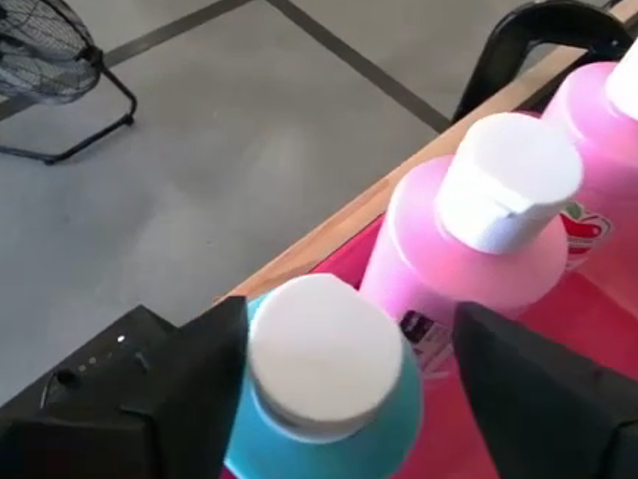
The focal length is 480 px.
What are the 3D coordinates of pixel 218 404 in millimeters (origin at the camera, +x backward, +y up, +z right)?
(-83, -29, -18)

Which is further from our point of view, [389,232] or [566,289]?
[566,289]

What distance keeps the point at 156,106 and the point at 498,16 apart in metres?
1.358

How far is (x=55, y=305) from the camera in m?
1.134

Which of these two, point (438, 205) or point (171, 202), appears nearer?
point (438, 205)

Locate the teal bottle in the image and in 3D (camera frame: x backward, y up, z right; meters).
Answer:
(314, 398), at (-0.076, -0.025, -0.001)

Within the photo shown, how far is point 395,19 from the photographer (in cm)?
183.3

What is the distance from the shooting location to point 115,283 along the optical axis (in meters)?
1.177

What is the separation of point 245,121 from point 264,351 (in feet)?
4.875

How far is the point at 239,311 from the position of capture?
9.9cm

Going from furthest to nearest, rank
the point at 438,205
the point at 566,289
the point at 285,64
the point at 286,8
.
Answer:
the point at 286,8 > the point at 285,64 > the point at 566,289 > the point at 438,205

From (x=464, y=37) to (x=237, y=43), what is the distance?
0.847 m

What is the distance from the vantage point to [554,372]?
7.1 cm

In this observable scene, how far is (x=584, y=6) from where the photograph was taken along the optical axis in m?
0.339

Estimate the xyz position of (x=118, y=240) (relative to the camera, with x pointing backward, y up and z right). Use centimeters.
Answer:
(-124.0, -0.4, -52.6)

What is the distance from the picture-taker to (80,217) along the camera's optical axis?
1268mm

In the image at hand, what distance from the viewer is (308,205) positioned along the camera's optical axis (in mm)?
1349
